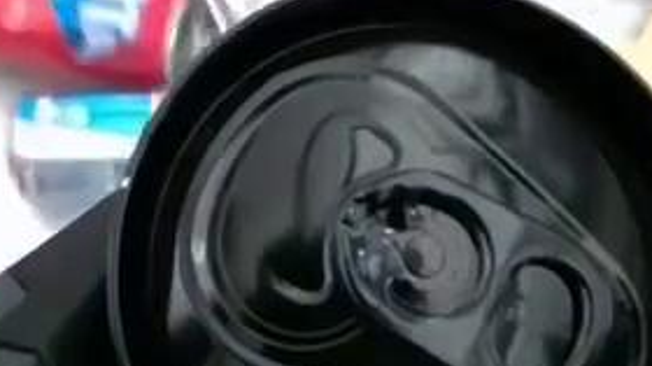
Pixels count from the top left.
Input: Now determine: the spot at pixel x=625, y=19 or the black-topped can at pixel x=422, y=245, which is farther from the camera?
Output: spot at pixel x=625, y=19
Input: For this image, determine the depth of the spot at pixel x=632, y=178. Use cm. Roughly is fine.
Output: 8
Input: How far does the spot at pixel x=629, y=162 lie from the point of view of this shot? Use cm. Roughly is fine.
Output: 8
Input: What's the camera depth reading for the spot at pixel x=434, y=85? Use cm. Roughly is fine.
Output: 8
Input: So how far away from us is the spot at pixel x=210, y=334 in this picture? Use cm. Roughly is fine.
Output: 8
